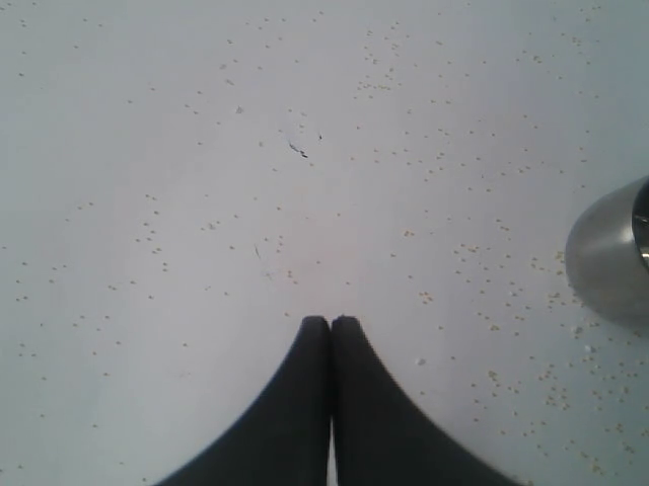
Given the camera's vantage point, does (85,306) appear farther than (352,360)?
Yes

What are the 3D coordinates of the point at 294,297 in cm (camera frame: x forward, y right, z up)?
(29.3, -1.7, -4.5)

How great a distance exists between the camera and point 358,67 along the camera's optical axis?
333mm

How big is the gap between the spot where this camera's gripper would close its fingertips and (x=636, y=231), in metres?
0.167

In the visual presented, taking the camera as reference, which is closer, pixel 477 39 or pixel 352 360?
pixel 352 360

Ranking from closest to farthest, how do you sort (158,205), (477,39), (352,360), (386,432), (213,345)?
(386,432) < (352,360) < (213,345) < (158,205) < (477,39)

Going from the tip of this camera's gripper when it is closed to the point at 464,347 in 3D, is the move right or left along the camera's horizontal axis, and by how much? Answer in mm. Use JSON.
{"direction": "right", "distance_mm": 78}

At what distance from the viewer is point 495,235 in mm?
299

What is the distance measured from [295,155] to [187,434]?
17.4 centimetres

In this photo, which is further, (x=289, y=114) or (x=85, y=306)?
(x=289, y=114)

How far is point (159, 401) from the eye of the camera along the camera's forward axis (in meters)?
0.279

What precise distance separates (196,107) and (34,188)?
0.112 m

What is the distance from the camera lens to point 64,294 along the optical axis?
0.297 meters

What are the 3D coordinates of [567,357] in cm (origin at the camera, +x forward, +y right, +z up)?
(27.9, 13.5, -7.6)

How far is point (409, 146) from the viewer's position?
1.039ft

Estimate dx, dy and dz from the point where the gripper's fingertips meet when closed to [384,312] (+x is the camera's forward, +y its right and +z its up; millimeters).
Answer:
(169, 34, -21)

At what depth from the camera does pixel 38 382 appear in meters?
0.284

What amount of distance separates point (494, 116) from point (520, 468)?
204 millimetres

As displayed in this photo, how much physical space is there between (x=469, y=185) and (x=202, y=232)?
0.166 m

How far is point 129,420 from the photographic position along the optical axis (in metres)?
0.277

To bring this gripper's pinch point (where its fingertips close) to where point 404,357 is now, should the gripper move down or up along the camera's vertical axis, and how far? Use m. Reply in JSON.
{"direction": "down", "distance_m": 0.046}

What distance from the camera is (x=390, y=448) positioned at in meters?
0.067

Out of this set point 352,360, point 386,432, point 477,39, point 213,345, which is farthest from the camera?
point 477,39

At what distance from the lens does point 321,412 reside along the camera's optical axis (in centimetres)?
8.0

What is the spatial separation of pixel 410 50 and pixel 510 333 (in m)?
0.192

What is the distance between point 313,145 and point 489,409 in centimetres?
18.5

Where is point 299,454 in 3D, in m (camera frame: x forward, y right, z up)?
(0.065, -0.003, -0.030)
